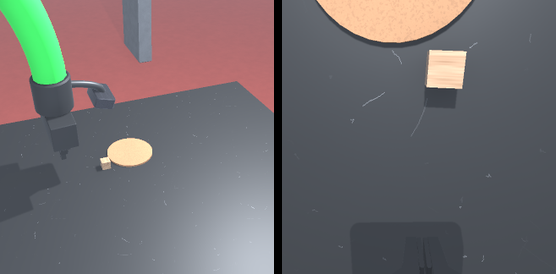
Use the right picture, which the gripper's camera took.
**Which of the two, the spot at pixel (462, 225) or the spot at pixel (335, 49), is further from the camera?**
The spot at pixel (462, 225)

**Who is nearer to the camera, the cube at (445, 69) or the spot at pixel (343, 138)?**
The cube at (445, 69)

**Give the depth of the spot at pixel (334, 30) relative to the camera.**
5.5 in

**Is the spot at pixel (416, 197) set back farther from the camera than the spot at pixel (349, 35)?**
Yes

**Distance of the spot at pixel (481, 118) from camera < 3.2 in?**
No

